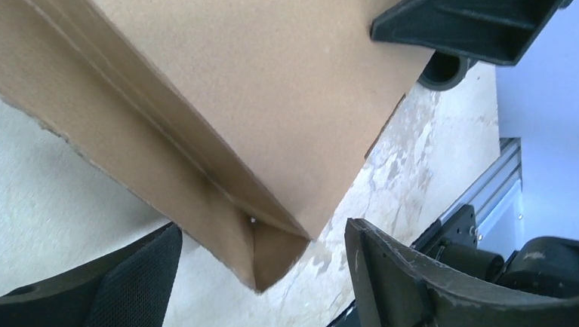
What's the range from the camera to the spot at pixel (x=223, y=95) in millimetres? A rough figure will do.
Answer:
140
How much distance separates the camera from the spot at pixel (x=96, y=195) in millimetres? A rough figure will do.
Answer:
166
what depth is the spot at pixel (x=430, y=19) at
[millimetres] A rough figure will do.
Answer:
181
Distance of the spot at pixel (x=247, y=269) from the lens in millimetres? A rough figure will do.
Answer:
183
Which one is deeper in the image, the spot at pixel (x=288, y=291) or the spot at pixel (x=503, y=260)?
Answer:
spot at pixel (x=503, y=260)
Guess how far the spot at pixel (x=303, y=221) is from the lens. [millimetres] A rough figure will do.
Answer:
173
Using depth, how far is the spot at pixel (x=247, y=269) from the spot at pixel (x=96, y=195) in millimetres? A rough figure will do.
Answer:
90
